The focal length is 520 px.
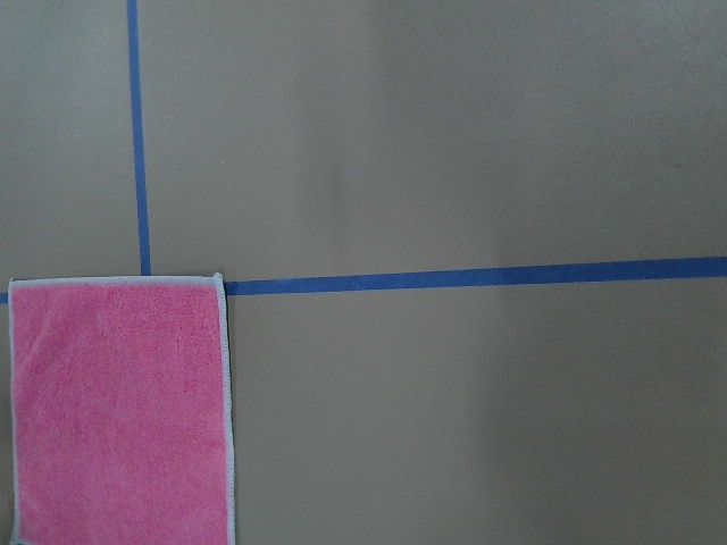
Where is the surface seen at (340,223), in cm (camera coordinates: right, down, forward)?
(-1.6, -3.1, 34.5)

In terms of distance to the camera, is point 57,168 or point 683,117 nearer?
point 683,117

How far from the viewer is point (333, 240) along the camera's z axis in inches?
13.66

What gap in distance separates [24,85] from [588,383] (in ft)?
1.700

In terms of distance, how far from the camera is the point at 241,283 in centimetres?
37.6

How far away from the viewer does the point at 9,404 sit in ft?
1.575

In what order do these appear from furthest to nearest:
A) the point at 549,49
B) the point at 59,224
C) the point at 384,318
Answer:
the point at 59,224 > the point at 384,318 > the point at 549,49

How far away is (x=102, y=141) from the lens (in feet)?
1.411

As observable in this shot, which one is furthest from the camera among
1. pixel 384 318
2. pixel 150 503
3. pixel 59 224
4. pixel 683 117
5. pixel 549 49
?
pixel 59 224

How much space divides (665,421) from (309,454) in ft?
0.709

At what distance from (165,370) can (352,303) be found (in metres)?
0.167

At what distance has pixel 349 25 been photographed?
34.2cm

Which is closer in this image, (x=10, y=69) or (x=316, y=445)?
(x=316, y=445)

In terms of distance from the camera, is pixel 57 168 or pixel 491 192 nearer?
pixel 491 192

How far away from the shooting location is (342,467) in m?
0.346

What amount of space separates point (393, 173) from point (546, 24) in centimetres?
11.9

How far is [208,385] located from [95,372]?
0.374 ft

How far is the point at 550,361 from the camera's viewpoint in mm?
294

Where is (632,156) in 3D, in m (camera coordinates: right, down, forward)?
(0.142, -0.061, 0.277)

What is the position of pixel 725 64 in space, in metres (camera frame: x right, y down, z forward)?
(0.180, -0.103, 0.259)

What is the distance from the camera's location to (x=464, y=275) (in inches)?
12.28

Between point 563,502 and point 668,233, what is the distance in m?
0.157

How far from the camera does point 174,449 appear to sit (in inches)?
15.70
